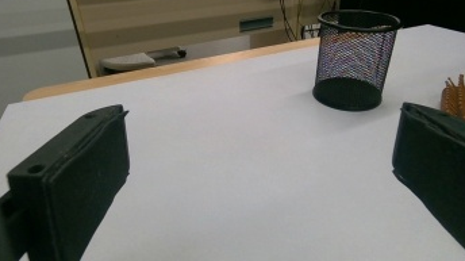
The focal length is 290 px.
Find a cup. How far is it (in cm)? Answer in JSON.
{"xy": [357, 33], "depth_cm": 29.7}
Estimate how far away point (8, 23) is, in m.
1.153
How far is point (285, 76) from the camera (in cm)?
43.4
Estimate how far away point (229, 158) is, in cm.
27.4
